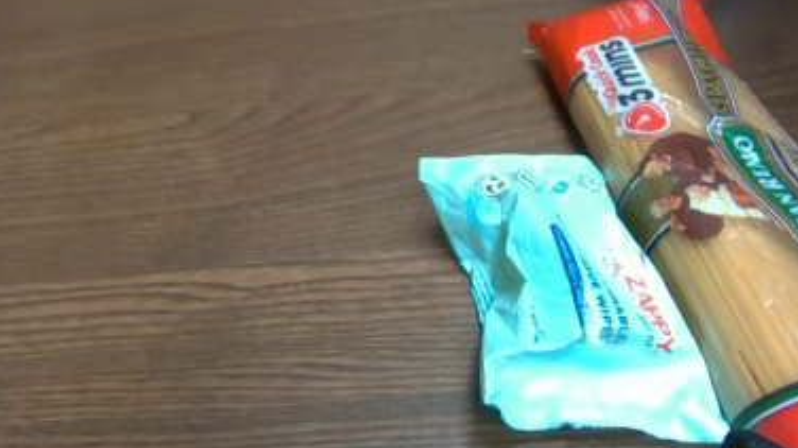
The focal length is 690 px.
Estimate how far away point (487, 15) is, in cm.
44.0
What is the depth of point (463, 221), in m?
0.282
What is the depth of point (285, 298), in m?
0.293
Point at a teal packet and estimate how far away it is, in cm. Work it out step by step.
Location: (593, 359)
Endpoints: (482, 325), (658, 275)
Apparent size = sqrt((658 - 482)^2 + (325 - 275)^2) = 183 px
Actual size: about 6.6 cm
Distance from the camera = focal length * actual size / apparent size = 690 * 6.6 / 183 = 24.9 cm
